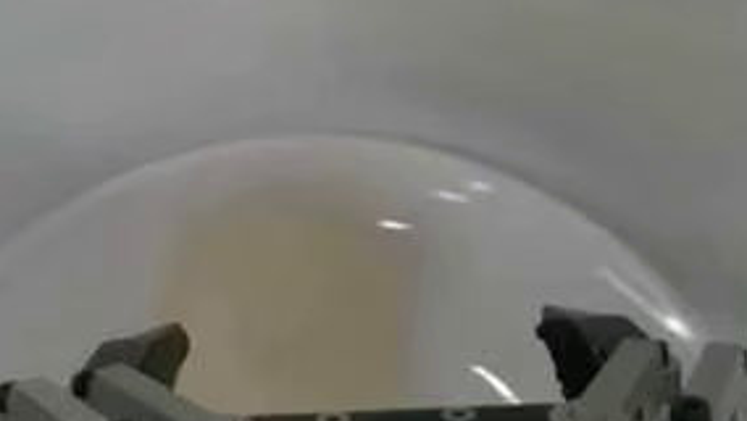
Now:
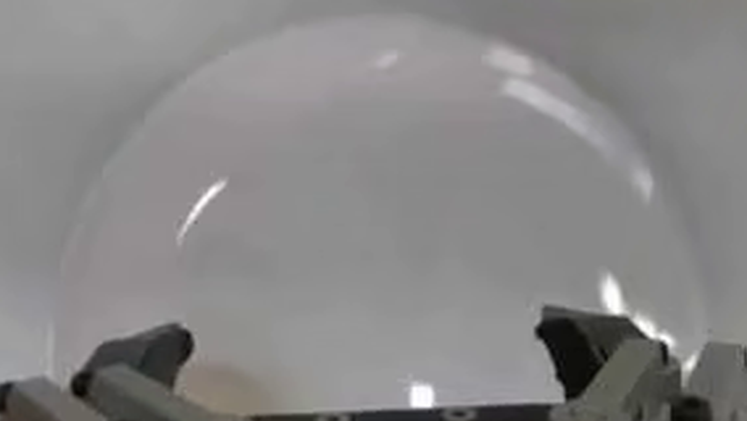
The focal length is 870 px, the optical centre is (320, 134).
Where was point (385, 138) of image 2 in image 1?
[368, 306]
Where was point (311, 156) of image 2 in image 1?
[256, 318]
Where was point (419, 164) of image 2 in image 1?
[413, 352]
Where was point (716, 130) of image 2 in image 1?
out of view
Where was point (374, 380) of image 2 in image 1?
out of view
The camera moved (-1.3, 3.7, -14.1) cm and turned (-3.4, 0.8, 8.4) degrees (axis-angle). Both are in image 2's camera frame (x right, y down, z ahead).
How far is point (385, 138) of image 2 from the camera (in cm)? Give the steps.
In image 1: (368, 306)
Lens distortion: small
With the camera's turn undone = (368, 306) rotated by (3.4, -0.8, -8.4) degrees = (376, 245)
Shift in y = 245 - 138 = 107 px
Pixels from centre = 245 - 134 = 111 px
Depth = (focal length × move down - pixels from centre × move ahead) / shift = (870 × 3.7 - 111 × (-14.1)) / 107 = (3219 - (-1565.1)) / 107 = 4784.1 / 107 = 44.7 cm
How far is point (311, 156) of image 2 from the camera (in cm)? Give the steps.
In image 1: (256, 318)
Lens distortion: small
With the camera's turn undone = (256, 318) rotated by (3.4, -0.8, -8.4) degrees = (268, 273)
Shift in y = 273 - 156 = 117 px
Pixels from centre = 273 - 134 = 139 px
Depth = (focal length × move down - pixels from centre × move ahead) / shift = (870 × 3.7 - 139 × (-14.1)) / 117 = (3219 - (-1959.9)) / 117 = 5178.9 / 117 = 44.3 cm
